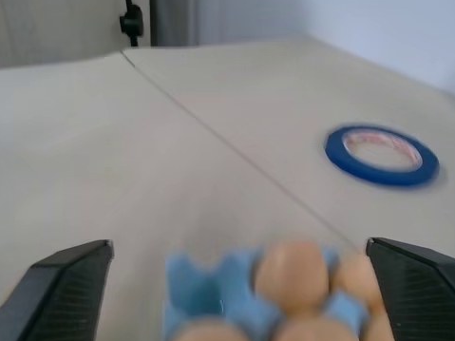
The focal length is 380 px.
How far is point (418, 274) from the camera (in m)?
0.079
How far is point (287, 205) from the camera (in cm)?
33.6
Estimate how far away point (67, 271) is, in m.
0.074
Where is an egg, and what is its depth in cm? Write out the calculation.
Position in the image: (293, 278)
Edges: (255, 277), (328, 277)
Size in pixels = 328 - 255 = 73 px
Actual size ≈ 4.3 cm
Distance from the camera = focal length · actual size / size in pixels = 380 · 4.3 / 73 = 22.4 cm
